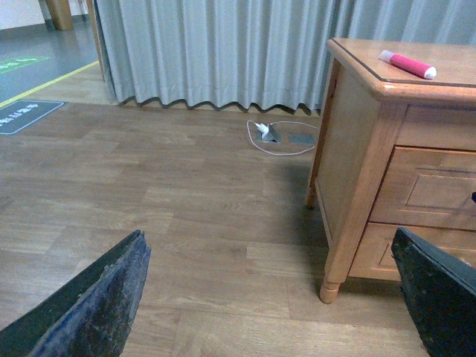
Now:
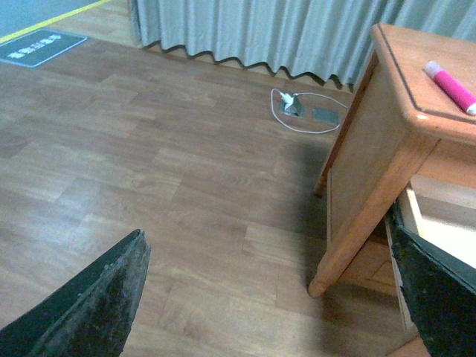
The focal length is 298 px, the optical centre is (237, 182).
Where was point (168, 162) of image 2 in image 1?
[158, 199]
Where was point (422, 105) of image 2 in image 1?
[386, 78]
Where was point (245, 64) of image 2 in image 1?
[218, 105]
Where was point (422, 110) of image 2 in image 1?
[387, 80]
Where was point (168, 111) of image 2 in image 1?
[151, 155]
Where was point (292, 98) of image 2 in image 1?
[267, 127]
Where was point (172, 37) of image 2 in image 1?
[146, 91]
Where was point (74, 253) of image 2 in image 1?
hidden
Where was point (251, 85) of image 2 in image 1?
[226, 122]
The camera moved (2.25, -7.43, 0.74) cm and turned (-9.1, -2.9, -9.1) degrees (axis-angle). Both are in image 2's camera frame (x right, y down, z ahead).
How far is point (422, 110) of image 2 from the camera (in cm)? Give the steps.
Match in image 1: (387, 80)
Lens distortion: small
Without the rotation = (387, 80) rotated by (9.1, 2.9, 9.1) degrees = (437, 49)
Parallax in y = 49 - 110 = -61 px
Pixels from centre = 49 - 182 = -133 px
Depth = (focal length × move down - pixels from centre × move ahead) / parallax = (298 × (-7.43) - (-133) × 0.74) / (-61) = (-2214.14 - (-98.42)) / (-61) = -2115.72 / (-61) = 34.7 cm
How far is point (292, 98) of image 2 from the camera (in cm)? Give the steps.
Match in image 1: (267, 127)
Lens distortion: small
Without the rotation = (267, 127) rotated by (9.1, 2.9, 9.1) degrees = (297, 83)
Parallax in y = 83 - 98 = -15 px
Pixels from centre = 83 - 182 = -99 px
Depth = (focal length × move down - pixels from centre × move ahead) / parallax = (298 × (-7.43) - (-99) × 0.74) / (-15) = (-2214.14 - (-73.26)) / (-15) = -2140.88 / (-15) = 142.7 cm
